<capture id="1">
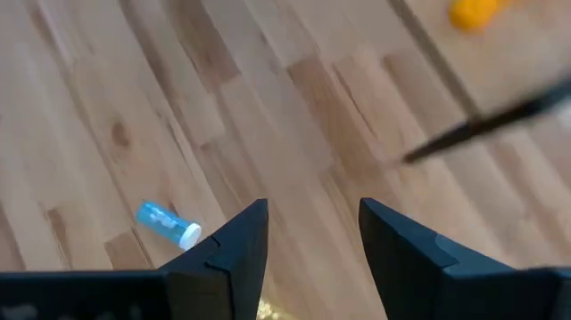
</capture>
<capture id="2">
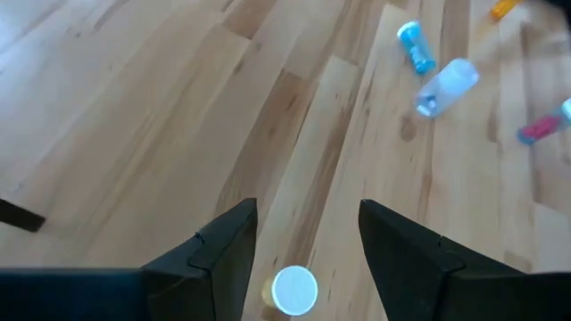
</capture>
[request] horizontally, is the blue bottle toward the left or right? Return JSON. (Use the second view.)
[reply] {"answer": "right"}
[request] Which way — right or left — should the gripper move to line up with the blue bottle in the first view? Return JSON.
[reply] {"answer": "left"}
